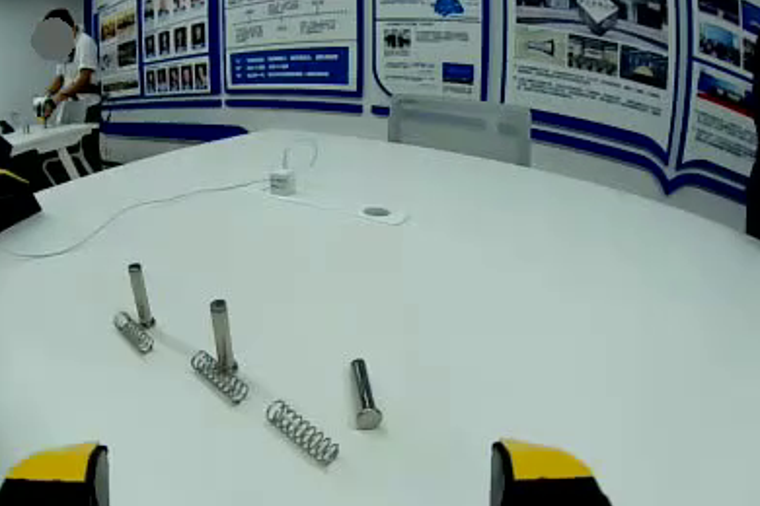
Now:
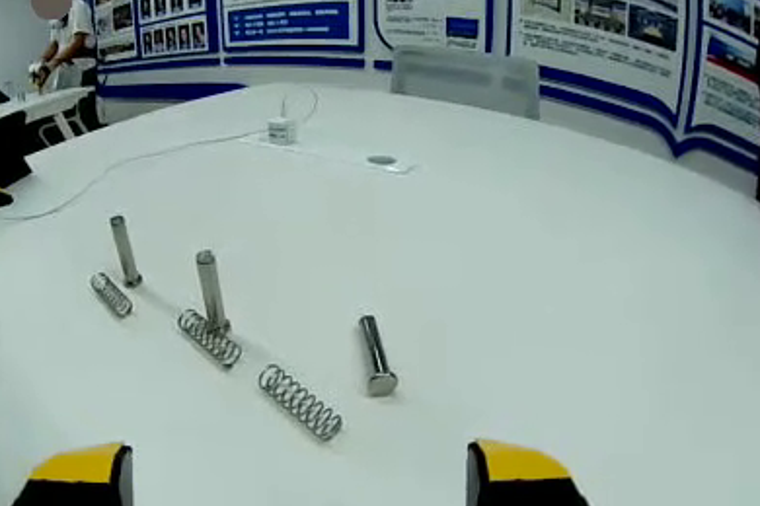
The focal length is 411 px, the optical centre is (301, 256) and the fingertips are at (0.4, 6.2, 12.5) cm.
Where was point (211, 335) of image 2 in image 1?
[221, 374]
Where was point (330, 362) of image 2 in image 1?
[326, 398]
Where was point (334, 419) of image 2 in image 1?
[332, 446]
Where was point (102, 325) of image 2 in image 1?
[122, 361]
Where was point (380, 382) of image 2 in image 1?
[367, 417]
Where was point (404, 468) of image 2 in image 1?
[392, 491]
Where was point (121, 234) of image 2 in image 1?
[138, 280]
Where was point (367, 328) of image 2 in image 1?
[358, 370]
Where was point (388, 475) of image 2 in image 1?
[378, 497]
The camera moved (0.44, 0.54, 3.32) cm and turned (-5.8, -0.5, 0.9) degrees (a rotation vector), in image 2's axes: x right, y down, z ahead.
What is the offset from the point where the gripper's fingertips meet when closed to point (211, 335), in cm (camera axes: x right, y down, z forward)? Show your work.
In image 1: (221, 374)
Lens distortion: small
Without the rotation = (221, 374) rotated by (5.8, 0.5, -0.9) degrees = (228, 331)
Disparity in x = 228 − 211 = 17 px
Pixels from centre = 228 − 301 = -73 px
Depth = (focal length × move right − pixels from centre × move ahead) ÷ disparity = (411 × 0.44 − (-73) × 3.32) ÷ 17 = (180.84 − (-242.36)) ÷ 17 = 423.2 ÷ 17 = 24.9 cm
Right of the camera ≈ -5.6 cm
Down from the camera ≈ 5.0 cm
From the fingertips = (right, down, depth) − fingertips = (-5.6, 5.0, 24.9) − (0.4, 6.2, 12.5) = (-6.0, -1.2, 12.4) cm
Would the fingertips close on that exact spot? no
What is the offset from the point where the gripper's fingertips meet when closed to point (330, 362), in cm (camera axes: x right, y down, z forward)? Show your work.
In image 1: (326, 398)
Lens distortion: small
Without the rotation = (326, 398) rotated by (5.8, 0.5, -0.9) degrees = (331, 353)
Disparity in y = 353 − 362 = -9 px, too small to triangulate
Depth by eye ≈ 23.8 cm
Right of the camera ≈ 1.7 cm
Down from the camera ≈ 6.3 cm
From the fingertips = (right, down, depth) − fingertips = (1.7, 6.3, 23.8) − (0.4, 6.2, 12.5) = (1.3, 0.1, 11.3) cm
Would the fingertips close on that exact spot? no
